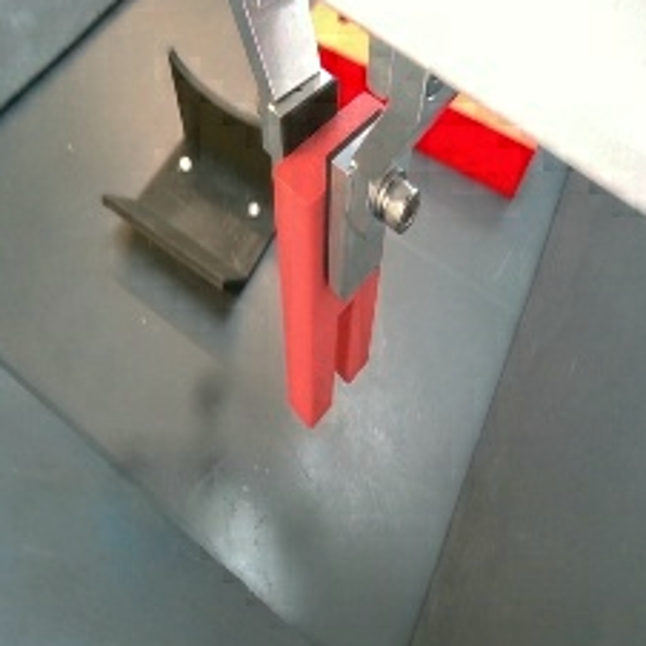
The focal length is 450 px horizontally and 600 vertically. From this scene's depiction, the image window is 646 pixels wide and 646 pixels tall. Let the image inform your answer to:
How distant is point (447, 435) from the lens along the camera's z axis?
1.112 feet

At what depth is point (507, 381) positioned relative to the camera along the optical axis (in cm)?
34.3

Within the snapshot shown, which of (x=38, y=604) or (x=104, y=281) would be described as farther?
(x=104, y=281)

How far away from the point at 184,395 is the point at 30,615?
0.147m

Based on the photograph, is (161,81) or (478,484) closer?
(478,484)

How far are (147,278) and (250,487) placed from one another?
0.531ft

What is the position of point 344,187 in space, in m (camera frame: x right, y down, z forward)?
(0.006, -0.027, 0.121)

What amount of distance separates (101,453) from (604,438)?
335 mm

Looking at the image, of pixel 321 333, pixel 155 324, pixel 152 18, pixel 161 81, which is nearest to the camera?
pixel 321 333

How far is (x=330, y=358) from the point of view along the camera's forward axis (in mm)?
185

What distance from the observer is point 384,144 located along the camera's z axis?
0.110m

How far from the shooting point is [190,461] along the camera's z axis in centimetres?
32.0

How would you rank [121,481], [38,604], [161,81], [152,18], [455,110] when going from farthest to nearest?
[152,18], [161,81], [455,110], [121,481], [38,604]

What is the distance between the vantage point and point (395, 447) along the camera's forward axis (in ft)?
1.093

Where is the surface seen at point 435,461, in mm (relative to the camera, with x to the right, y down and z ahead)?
(83, 77, 331)

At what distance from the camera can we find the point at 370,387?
34.9 cm

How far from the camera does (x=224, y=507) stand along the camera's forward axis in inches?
12.19

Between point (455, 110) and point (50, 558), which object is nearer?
point (50, 558)

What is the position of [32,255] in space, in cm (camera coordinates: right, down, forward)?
(-25.1, -4.4, 37.5)

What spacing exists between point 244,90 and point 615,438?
39.5 cm

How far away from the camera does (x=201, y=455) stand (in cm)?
32.2

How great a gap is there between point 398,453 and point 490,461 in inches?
2.49
